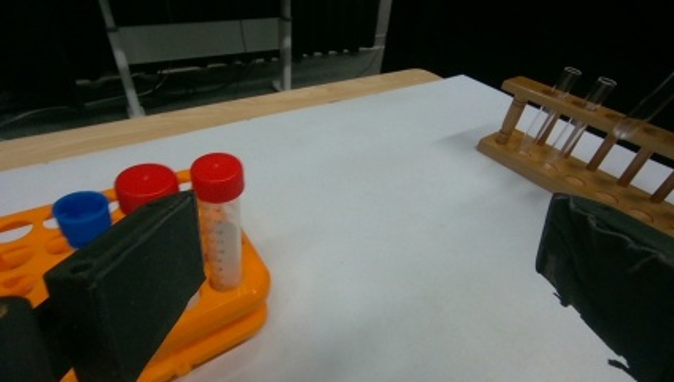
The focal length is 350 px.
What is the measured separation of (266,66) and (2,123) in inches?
51.78

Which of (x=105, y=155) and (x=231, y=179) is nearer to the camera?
(x=231, y=179)

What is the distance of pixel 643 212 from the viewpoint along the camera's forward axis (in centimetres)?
31.9

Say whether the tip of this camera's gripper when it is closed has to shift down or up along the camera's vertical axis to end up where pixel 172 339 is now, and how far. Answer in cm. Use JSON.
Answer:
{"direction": "down", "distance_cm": 6.2}

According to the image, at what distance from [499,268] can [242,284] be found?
0.198 meters

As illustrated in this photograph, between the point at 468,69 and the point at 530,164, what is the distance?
970 mm

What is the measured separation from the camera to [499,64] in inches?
43.22

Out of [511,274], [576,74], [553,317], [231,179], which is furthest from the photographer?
[576,74]

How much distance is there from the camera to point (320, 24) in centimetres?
222.9

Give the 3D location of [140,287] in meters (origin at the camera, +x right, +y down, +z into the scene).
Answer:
(-0.037, 0.018, 0.065)

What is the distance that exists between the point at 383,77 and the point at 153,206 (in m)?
0.592

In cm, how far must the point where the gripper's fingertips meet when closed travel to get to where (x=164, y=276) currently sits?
6.3

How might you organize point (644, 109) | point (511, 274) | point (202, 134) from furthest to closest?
point (202, 134) → point (644, 109) → point (511, 274)

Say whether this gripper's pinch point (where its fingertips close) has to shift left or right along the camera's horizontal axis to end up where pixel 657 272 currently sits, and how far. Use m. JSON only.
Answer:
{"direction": "right", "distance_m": 0.043}

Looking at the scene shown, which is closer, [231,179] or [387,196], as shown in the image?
[231,179]

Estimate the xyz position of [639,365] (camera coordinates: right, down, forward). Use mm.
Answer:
(54, 31, 61)

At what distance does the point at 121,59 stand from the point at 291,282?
1537mm

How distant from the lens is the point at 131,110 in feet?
4.975

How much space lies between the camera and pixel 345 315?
0.225 m

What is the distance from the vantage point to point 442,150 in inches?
15.82

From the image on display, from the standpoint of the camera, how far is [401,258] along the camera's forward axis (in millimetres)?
268

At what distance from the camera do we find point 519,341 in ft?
0.730

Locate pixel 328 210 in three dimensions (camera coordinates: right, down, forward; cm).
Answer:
(-0.8, 1.7, 30.3)

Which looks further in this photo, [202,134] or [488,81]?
[488,81]

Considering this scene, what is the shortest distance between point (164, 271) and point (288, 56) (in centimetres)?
183.1

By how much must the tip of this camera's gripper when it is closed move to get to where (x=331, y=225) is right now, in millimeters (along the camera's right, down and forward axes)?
(-14, 20, 176)

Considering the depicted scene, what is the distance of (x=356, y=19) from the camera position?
2362mm
